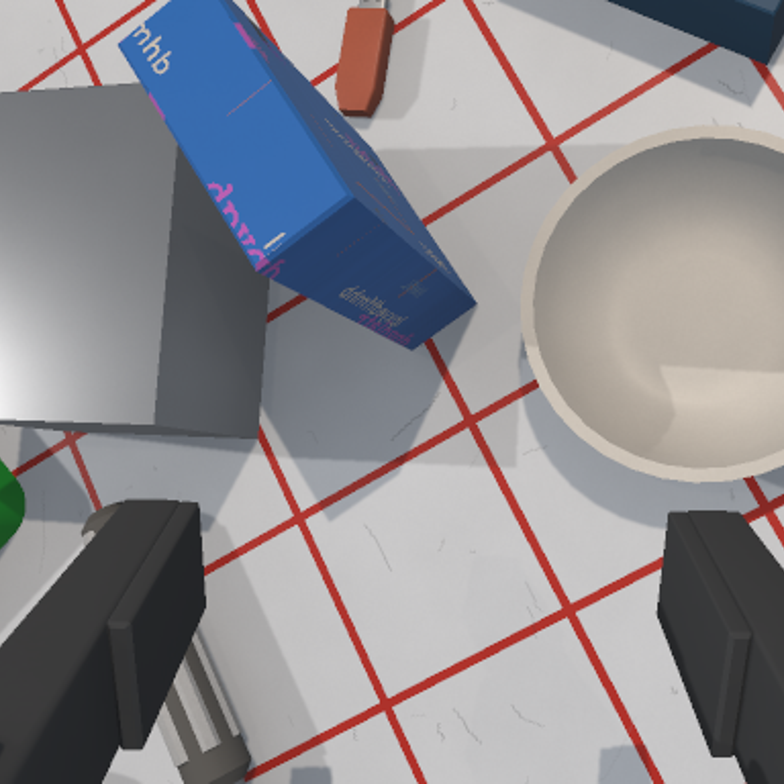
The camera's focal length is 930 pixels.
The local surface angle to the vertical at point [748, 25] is 0°.
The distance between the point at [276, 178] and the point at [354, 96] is 9.9 centimeters.
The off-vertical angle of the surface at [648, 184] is 36°.
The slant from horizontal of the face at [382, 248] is 90°.
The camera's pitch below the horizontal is 70°.
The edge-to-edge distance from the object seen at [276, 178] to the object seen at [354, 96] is 0.8 centimeters.
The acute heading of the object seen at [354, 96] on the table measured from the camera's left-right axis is 81°.
